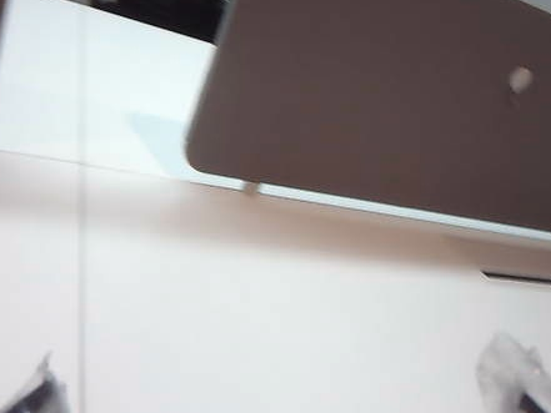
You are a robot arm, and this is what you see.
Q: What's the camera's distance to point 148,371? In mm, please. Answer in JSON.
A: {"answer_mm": 434}
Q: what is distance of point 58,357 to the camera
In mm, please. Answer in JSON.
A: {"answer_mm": 420}
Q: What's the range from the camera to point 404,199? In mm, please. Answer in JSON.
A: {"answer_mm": 802}
